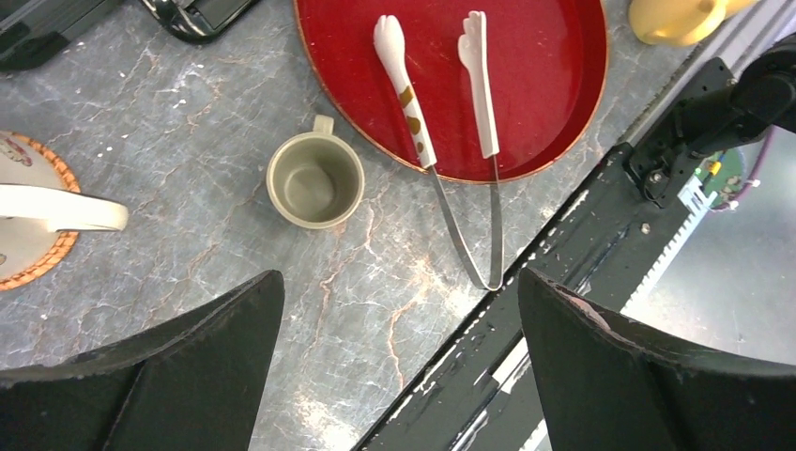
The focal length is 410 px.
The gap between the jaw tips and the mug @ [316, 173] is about 7.7 inches.
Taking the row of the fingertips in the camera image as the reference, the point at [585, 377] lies below it.
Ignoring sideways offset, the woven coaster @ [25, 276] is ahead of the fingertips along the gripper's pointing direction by 2.5 inches.
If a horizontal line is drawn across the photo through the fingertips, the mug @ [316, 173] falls above it.
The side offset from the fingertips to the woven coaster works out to 9.7 inches to the left.
